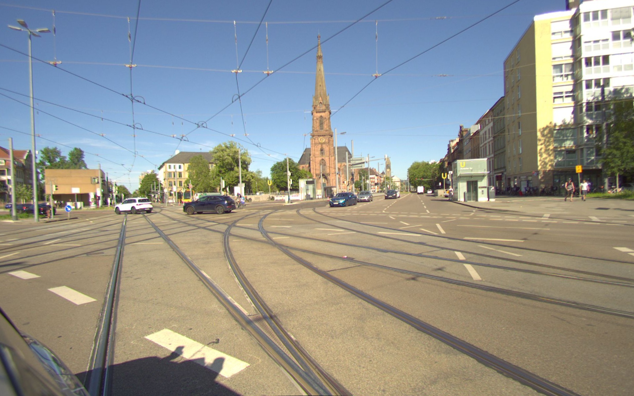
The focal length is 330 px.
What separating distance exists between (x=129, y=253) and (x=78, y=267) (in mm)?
1639

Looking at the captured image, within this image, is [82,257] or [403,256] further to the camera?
[82,257]

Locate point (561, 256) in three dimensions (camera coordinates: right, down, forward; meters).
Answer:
(5.58, 1.29, 7.35)

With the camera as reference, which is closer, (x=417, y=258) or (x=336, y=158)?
(x=417, y=258)

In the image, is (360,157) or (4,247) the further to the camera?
(360,157)

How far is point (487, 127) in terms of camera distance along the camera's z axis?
71.0 meters

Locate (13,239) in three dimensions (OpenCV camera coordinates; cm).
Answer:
(-1336, 187, 1473)

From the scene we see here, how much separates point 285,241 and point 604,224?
13136 millimetres

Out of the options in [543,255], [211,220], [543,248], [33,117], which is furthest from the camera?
[33,117]

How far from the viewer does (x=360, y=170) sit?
4690 cm

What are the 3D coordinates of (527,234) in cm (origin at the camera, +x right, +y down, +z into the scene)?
(691, 118, 1056)

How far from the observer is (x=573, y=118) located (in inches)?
1658

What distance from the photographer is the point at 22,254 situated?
10.2 m

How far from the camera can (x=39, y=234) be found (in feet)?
56.2

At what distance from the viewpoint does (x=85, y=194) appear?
66120 mm

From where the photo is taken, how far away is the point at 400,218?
62.5ft

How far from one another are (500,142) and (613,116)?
26.7 m

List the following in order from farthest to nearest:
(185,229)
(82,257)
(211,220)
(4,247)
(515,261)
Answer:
1. (211,220)
2. (185,229)
3. (4,247)
4. (82,257)
5. (515,261)

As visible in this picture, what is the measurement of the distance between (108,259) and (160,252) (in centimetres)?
130

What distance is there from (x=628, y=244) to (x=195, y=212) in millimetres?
26958

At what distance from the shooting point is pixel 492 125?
66634mm

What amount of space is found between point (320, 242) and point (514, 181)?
2146 inches

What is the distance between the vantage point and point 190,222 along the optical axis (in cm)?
2218
